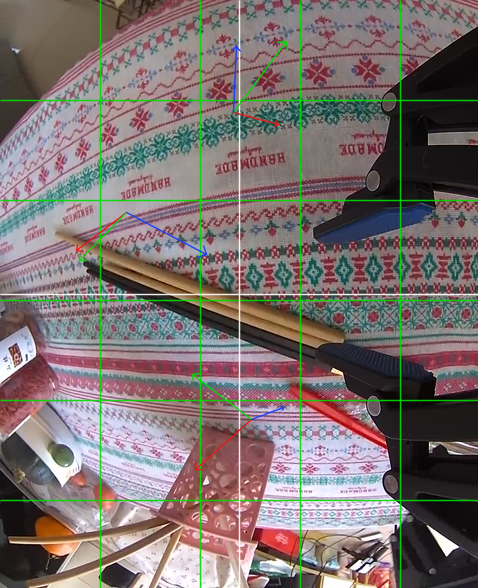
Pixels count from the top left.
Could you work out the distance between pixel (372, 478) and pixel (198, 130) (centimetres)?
34 cm
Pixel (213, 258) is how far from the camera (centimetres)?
16 cm
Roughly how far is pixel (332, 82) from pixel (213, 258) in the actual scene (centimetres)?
13 cm
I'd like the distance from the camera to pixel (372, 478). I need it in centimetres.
21 cm
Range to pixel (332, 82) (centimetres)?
11 cm
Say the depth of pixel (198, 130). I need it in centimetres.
14 cm
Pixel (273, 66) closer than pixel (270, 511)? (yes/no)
Yes
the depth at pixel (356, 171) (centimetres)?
13 cm
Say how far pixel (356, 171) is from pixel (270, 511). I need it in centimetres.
38 cm
